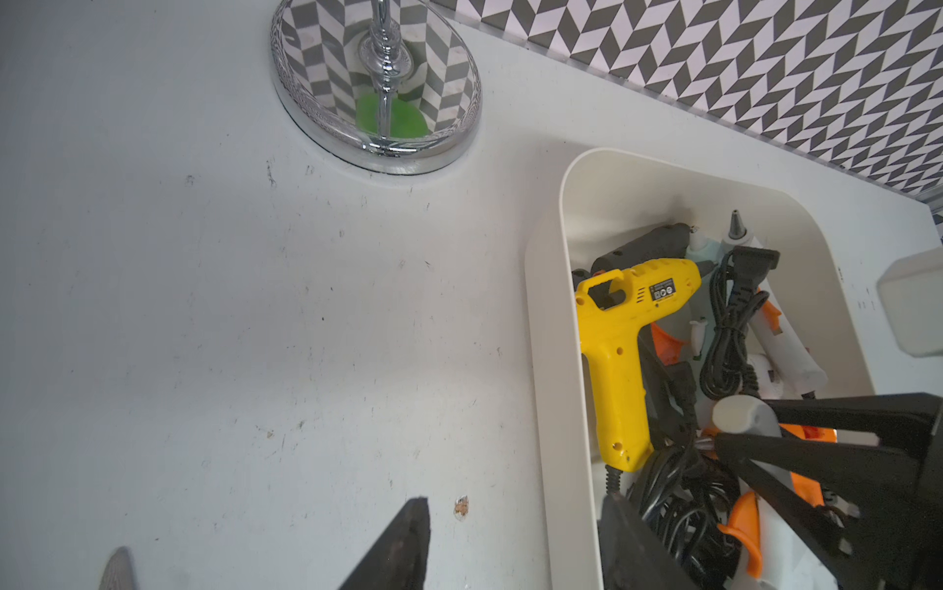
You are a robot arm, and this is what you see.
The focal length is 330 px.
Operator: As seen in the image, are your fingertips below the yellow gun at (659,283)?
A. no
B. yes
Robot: B
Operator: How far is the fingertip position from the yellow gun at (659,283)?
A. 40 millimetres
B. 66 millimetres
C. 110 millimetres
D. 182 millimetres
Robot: D
